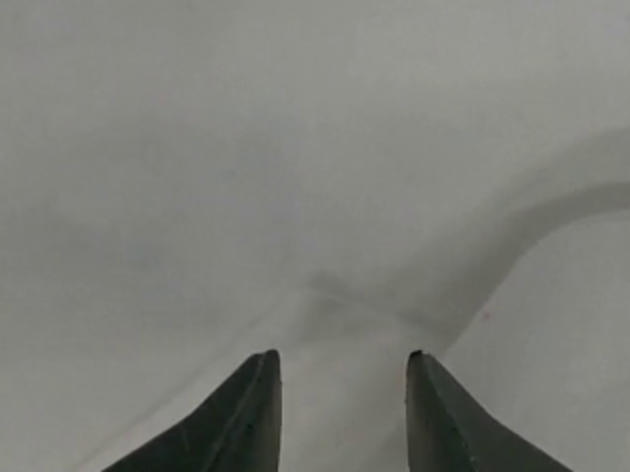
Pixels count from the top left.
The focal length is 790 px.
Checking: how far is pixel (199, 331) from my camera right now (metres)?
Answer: About 0.181 m from the camera.
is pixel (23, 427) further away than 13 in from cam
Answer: No.
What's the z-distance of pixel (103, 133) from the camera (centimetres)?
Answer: The camera is 16.4 cm from pixel (103, 133).
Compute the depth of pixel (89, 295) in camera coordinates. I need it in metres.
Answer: About 0.175 m from the camera.
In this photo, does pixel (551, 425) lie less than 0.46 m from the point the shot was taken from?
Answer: Yes.
